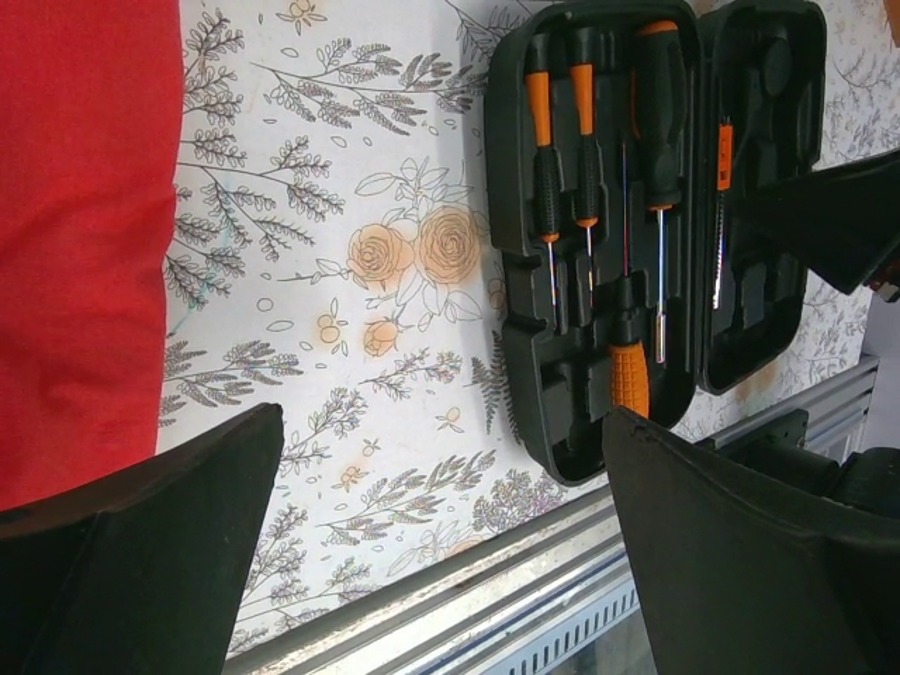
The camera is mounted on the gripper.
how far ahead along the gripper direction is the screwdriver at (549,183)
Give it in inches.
Around 5.8 inches
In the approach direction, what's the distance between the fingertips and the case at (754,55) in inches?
Around 11.9 inches
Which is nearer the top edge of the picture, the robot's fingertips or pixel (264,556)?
The robot's fingertips
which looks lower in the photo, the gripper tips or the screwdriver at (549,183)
The gripper tips
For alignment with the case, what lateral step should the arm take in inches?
Right: 8.2 inches
